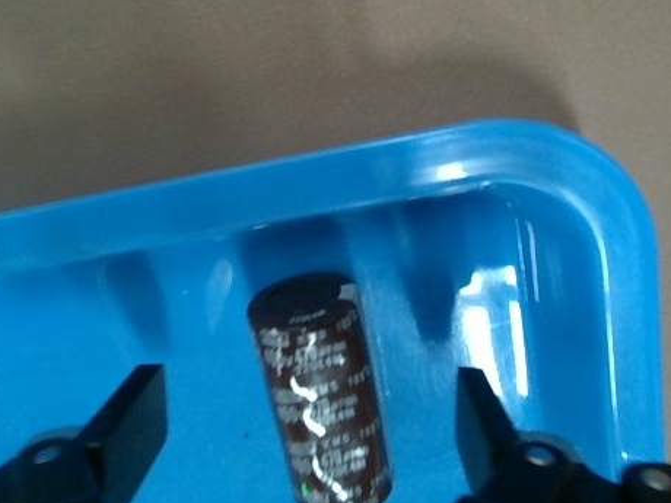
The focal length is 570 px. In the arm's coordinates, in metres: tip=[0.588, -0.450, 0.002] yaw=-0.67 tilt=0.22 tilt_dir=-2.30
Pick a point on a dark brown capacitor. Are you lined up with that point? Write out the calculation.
Dark brown capacitor: at (320, 395)
Where the gripper would land: (310, 403)
Error right in the image: about 0.004 m
Error up in the image: about 0.020 m
Image right, in the arm's axes = (cos(yaw), sin(yaw)) = (cos(-0.67), sin(-0.67)) = (0.784, -0.621)
Image up, in the arm's axes = (-sin(yaw), cos(yaw)) = (0.621, 0.784)
Move = error right * image right + error up * image up = 0.004 * (0.784, -0.621) + 0.020 * (0.621, 0.784) = (0.016, 0.013) m
Target = tip + move = (0.588, -0.450) + (0.016, 0.013) = (0.604, -0.437) m
Distance to move = sqrt(0.016^2 + 0.013^2) = 0.021 m
Lined up (within 0.02 m)? 0.021 >= 0.02, so no
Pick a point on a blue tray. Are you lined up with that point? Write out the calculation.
Blue tray: at (560, 169)
Where the gripper would land: (310, 403)
Error right in the image: about 0.056 m
Error up in the image: about 0.078 m
Image right, in the arm's axes = (cos(yaw), sin(yaw)) = (cos(-0.67), sin(-0.67)) = (0.784, -0.621)
Image up, in the arm's axes = (-sin(yaw), cos(yaw)) = (0.621, 0.784)
Move = error right * image right + error up * image up = 0.056 * (0.784, -0.621) + 0.078 * (0.621, 0.784) = (0.092, 0.026) m
Target = tip + move = (0.588, -0.450) + (0.092, 0.026) = (0.680, -0.424) m
Distance to move = sqrt(0.092^2 + 0.026^2) = 0.096 m
Lined up (within 0.02 m)? 0.096 >= 0.02, so no
